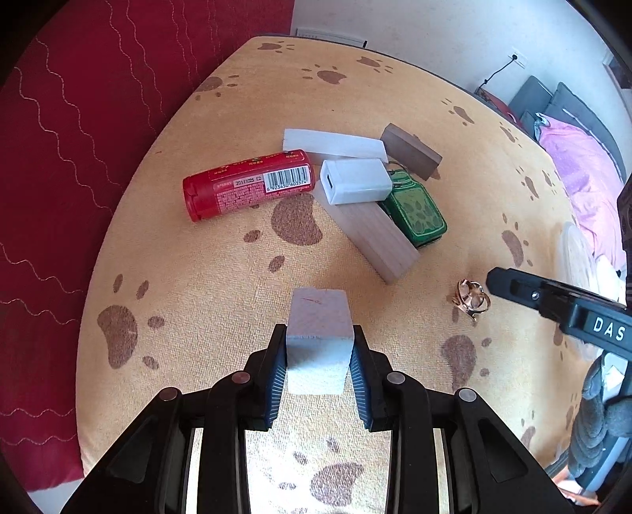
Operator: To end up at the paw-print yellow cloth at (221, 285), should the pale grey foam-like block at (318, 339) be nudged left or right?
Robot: Left.
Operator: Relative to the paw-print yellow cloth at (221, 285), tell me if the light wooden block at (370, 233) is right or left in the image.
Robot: Right.
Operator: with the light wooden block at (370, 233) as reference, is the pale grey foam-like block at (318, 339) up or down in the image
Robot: Down.
